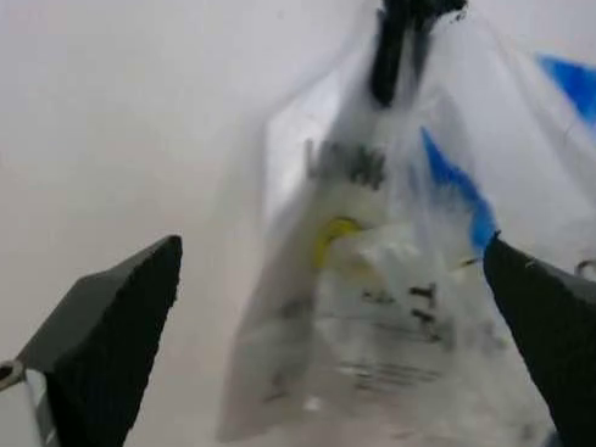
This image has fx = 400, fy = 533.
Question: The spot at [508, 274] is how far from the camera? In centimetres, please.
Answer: Around 11.4 cm.

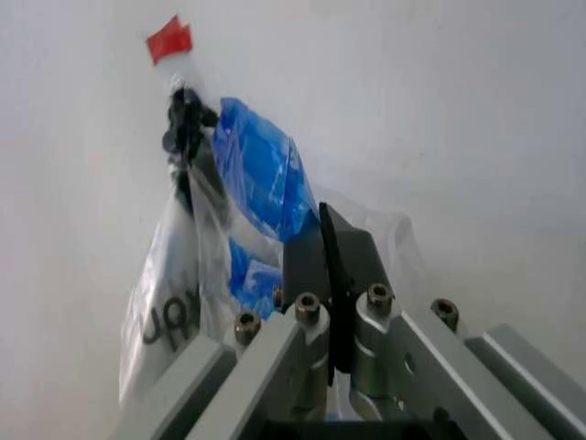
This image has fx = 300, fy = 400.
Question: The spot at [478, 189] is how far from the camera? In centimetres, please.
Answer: Around 31.6 cm.

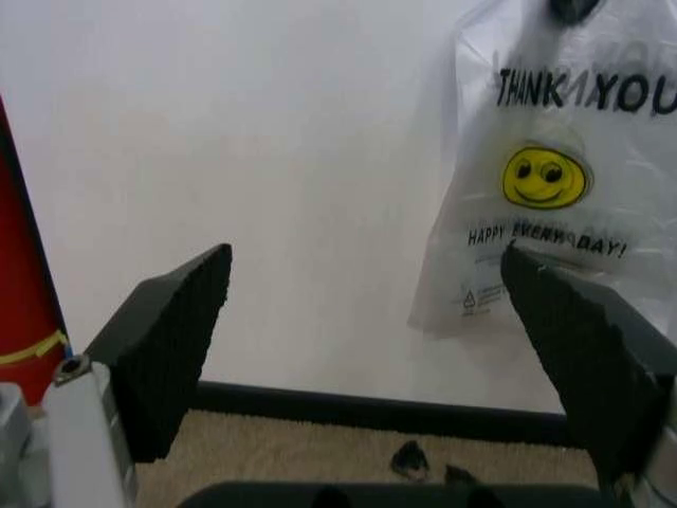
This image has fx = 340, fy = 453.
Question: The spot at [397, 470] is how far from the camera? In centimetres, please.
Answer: Around 56.2 cm.

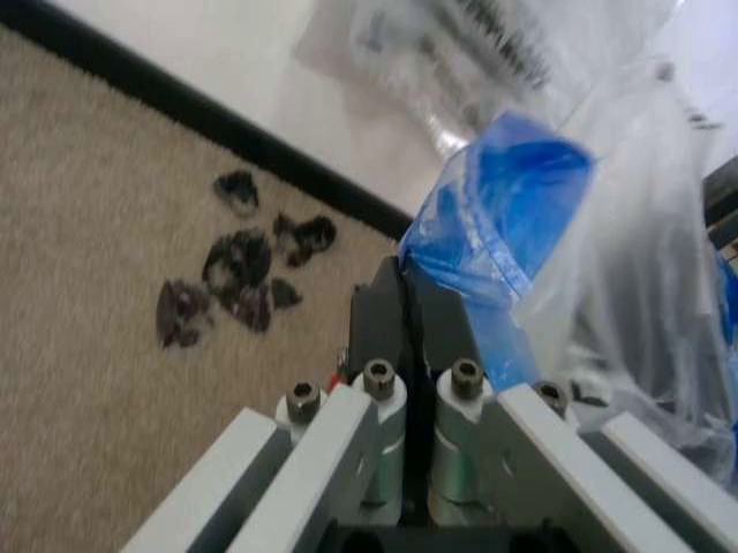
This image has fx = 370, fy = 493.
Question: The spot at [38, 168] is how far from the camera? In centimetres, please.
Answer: Around 38.2 cm.

